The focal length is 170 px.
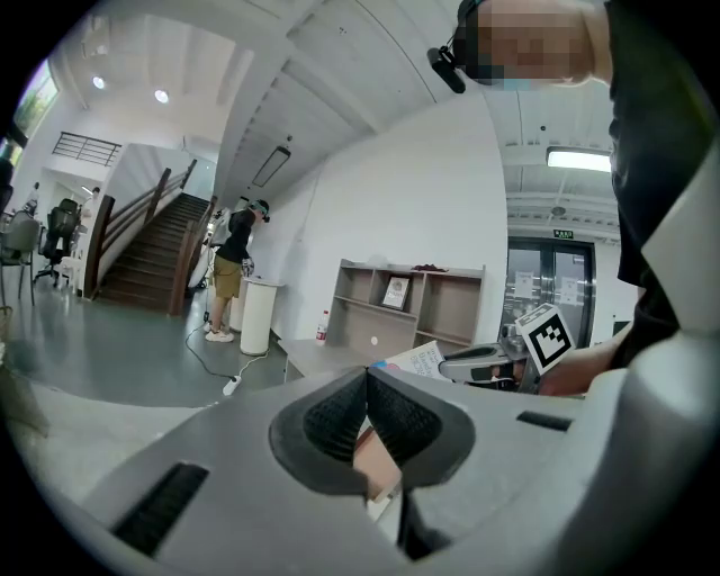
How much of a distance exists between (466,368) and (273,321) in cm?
224.5

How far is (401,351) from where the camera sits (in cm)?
88.7

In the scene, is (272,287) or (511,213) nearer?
(272,287)

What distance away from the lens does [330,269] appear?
142.4 centimetres

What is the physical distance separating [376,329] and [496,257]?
0.758 metres

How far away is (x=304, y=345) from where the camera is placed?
972 millimetres

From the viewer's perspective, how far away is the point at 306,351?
0.897 m

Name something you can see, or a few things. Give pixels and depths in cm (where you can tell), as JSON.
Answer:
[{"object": "box", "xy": [415, 360], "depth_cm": 23.9}, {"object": "person", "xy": [237, 263], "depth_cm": 140.3}, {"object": "stairs", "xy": [151, 253]}]

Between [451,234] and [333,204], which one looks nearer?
[451,234]

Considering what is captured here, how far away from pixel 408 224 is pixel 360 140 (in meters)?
1.383

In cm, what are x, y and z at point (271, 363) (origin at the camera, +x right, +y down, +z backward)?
(-80.3, 71.2, -134.4)

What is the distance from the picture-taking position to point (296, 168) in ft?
7.396

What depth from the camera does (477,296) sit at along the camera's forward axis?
676 millimetres

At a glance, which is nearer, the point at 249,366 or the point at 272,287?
the point at 249,366

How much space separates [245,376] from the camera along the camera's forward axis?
103.9 cm

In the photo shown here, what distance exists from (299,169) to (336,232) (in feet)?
5.738

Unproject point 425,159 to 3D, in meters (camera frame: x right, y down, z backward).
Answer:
(0.449, -0.876, -0.977)

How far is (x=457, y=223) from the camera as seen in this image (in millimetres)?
799
